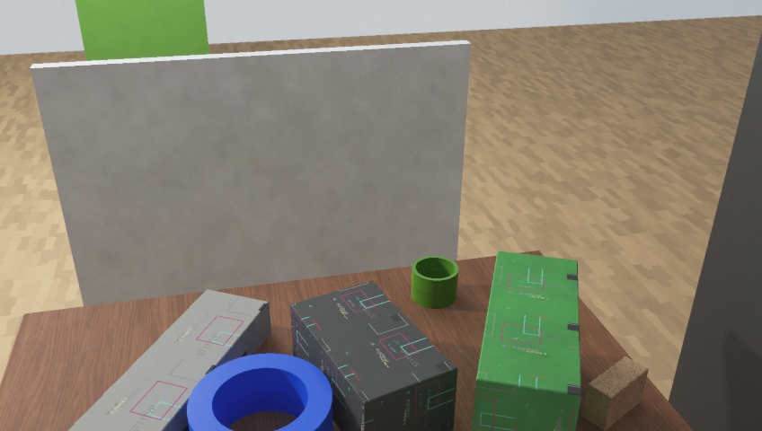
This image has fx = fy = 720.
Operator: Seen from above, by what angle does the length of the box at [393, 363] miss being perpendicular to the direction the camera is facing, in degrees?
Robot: 61
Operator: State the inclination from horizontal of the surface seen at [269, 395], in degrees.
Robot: 90
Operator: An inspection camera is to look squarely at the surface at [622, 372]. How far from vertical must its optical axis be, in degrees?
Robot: 0
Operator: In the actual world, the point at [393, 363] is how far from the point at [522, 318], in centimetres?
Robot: 11.0
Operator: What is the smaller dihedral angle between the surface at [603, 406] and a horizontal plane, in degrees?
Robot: 90
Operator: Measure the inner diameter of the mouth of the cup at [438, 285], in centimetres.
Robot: 4.2
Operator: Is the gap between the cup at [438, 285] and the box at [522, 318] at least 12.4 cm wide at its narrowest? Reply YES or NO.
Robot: NO
